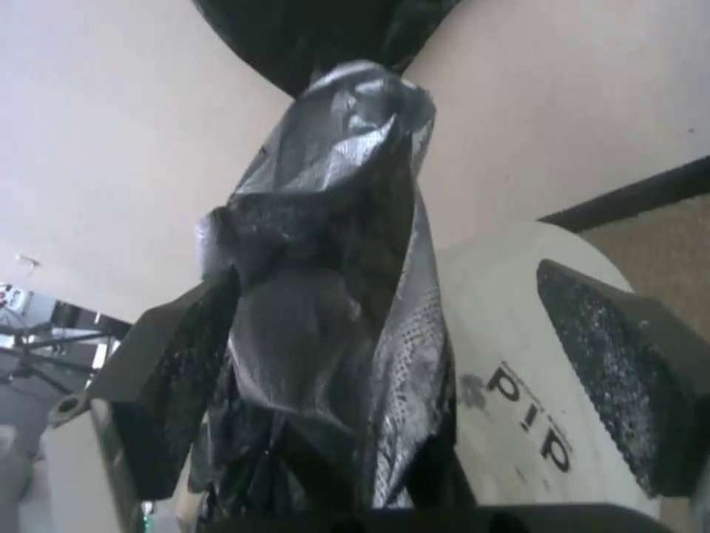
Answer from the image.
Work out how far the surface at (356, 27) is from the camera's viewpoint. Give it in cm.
33.9 cm, roughly.
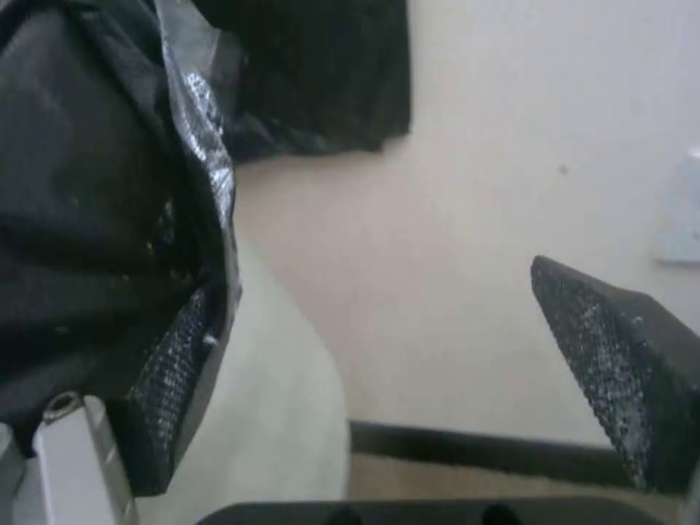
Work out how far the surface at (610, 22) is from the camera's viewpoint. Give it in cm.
31.4 cm, roughly.
